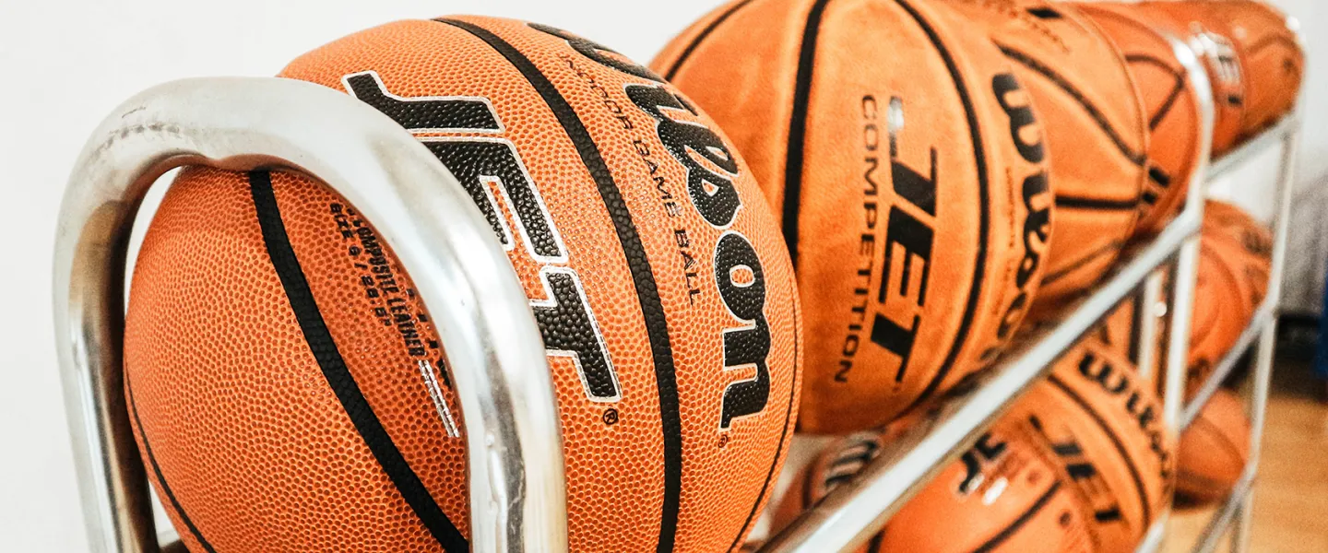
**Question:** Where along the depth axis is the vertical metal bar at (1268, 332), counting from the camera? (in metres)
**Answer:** The depth is 1.63 m.

